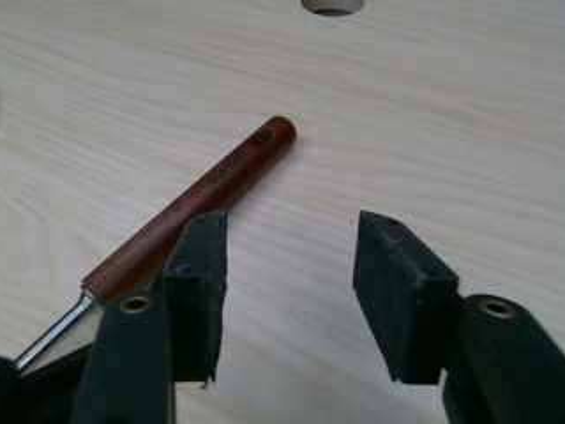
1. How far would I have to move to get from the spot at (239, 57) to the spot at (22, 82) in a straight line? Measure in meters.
0.149 meters
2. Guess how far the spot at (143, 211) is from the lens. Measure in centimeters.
18.7 centimeters
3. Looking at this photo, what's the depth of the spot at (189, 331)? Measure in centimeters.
7.2 centimeters
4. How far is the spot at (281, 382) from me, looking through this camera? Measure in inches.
5.7 inches
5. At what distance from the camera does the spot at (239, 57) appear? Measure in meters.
0.264 meters
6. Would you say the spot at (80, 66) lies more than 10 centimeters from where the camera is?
yes
